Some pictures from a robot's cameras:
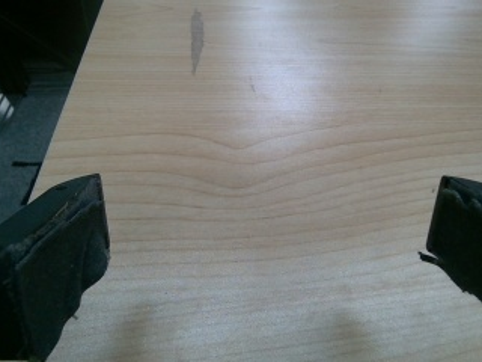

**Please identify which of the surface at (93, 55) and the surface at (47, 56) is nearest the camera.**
the surface at (93, 55)

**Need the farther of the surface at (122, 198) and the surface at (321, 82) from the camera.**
the surface at (321, 82)

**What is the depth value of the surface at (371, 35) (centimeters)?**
24.6 centimetres

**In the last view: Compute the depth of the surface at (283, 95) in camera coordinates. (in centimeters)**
19.2 centimetres

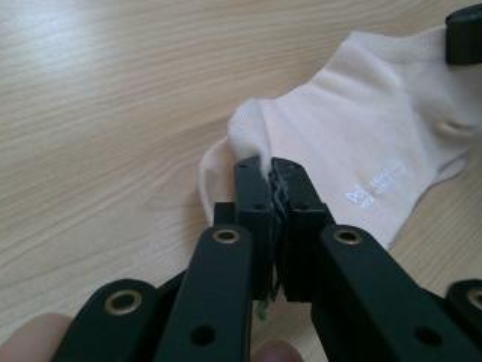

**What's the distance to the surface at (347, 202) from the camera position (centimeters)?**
13.8 centimetres

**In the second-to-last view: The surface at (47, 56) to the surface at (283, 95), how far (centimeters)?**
127.8 centimetres

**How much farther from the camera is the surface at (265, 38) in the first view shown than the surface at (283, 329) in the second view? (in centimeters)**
11.2 centimetres

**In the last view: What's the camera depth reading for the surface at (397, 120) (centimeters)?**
17.4 centimetres

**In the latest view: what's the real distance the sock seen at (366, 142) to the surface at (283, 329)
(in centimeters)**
9.8 centimetres

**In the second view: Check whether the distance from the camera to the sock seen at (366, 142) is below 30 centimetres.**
yes

